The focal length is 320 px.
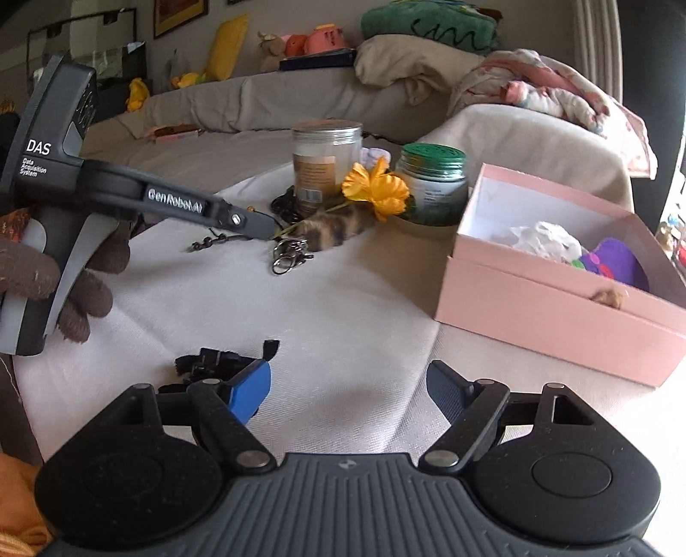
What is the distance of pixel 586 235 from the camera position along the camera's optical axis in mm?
287

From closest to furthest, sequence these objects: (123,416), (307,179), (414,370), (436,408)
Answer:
(123,416) → (436,408) → (414,370) → (307,179)

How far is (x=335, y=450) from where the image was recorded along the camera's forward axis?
142 millimetres

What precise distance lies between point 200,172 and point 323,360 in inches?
32.41

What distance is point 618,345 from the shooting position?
150 millimetres

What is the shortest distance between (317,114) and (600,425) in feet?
4.17

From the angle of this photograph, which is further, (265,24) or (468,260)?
(265,24)

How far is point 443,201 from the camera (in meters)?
0.28

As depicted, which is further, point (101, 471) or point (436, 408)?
point (436, 408)

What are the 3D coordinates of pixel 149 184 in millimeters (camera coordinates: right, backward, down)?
(-97, -129, -51)

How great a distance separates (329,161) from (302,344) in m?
0.19

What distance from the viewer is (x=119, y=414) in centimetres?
6.2

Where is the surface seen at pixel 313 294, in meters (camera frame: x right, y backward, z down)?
(-0.025, -0.238, 0.005)

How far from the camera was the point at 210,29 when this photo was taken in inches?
50.49

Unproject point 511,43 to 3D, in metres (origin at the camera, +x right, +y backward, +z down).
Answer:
(0.568, -0.746, -0.849)

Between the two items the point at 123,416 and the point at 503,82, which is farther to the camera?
the point at 503,82

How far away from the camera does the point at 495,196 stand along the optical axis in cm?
31.8

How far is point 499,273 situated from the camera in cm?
17.2

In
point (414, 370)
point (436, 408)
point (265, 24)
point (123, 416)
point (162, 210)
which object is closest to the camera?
point (123, 416)

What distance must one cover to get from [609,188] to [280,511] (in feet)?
1.52

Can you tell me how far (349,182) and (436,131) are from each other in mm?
218

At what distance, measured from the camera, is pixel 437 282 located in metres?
0.25

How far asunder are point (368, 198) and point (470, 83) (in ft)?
1.85
